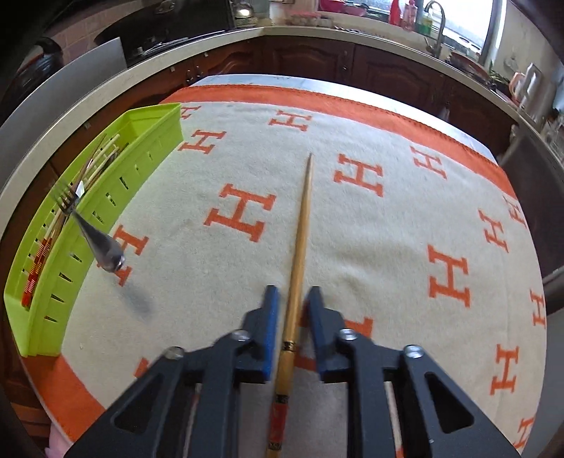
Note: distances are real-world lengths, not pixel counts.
| straight-line distance the spot at (372,295) to the spot at (218,185) | 15 cm |
| straight-line distance the spot at (320,394) to the spot at (148,359) | 11 cm |
| straight-line distance the spot at (379,132) to the spot at (270,259) | 21 cm |
| the spot at (270,259) depth estimate | 14 cm |
| distance camera to the spot at (407,334) | 12 cm |
| the spot at (218,185) minus the spot at (148,359) depth | 7 cm |
| the spot at (379,132) z-depth | 23 cm |
